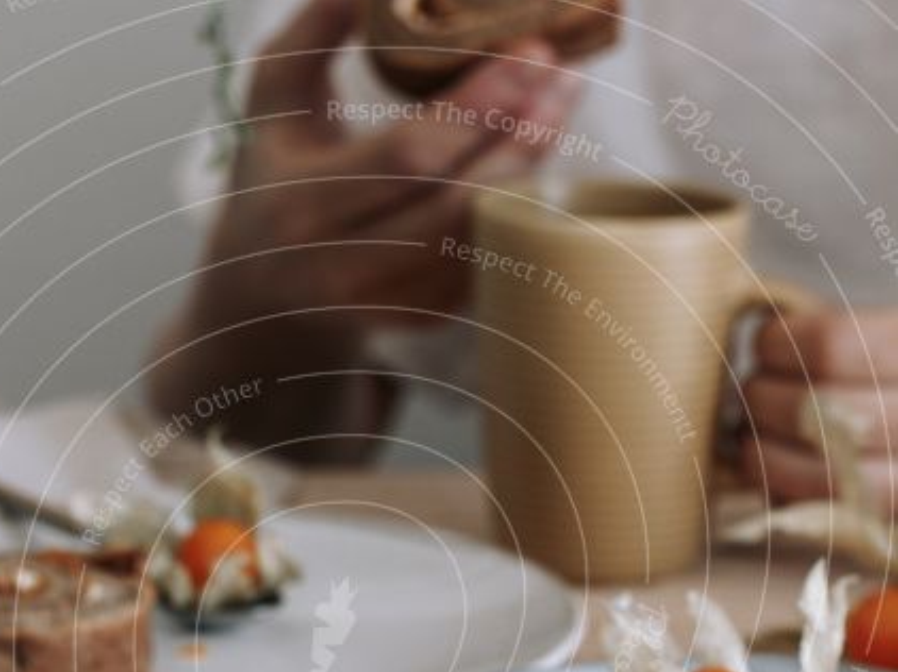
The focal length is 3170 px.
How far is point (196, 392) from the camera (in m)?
1.300
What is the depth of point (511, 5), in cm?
106.8
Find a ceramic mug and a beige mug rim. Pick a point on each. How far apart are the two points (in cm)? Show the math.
Ceramic mug: pixel (607, 368), depth ≈ 98.1 cm
Beige mug rim: pixel (609, 222), depth ≈ 98.0 cm
Gap across the image ≈ 4.5 cm
Depth gap = 98.1 − 98.0 = 0.1 cm
Distance = √(gap across the image² + depth gap²) = √(4.5² + 0.1²) = 4.5 cm
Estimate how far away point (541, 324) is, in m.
0.984
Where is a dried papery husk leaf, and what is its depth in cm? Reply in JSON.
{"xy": [813, 660], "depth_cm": 70.2}
